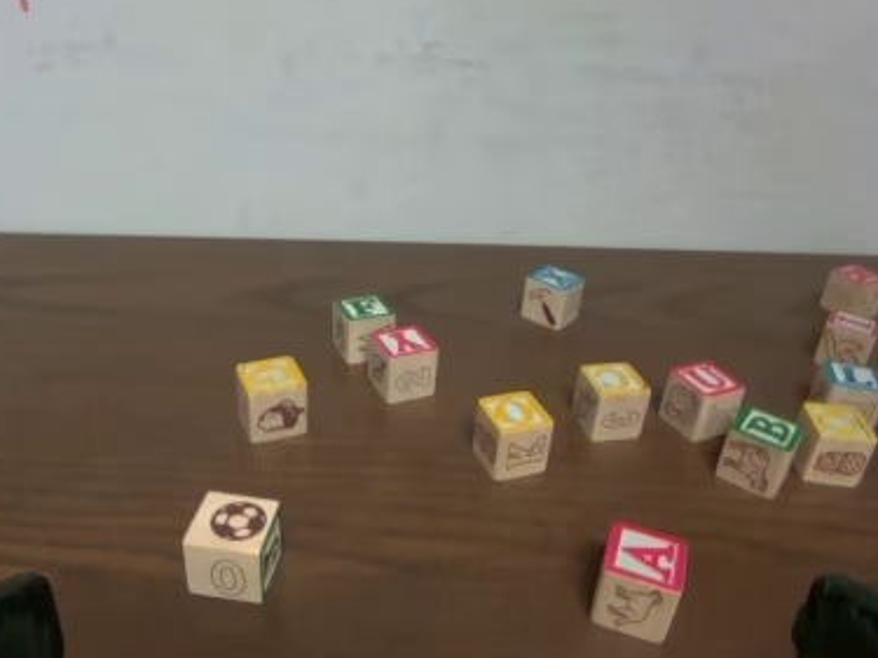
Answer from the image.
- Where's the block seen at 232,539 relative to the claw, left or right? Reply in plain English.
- To grasp the block seen at 232,539, the jaws have to slide left.
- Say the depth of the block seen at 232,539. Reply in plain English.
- From where the picture was taken, the block seen at 232,539 is about 28.8 cm away.
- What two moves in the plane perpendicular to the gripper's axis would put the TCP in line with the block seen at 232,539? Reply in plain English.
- The alignment correction needed for the block seen at 232,539 in the gripper's own frame is 7.2 cm left and 11.9 cm down.
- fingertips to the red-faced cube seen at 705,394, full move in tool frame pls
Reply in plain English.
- The TCP reaches the red-faced cube seen at 705,394 after a tool-frame translation of 14.9 cm right, 12.5 cm down and 27.8 cm forward.
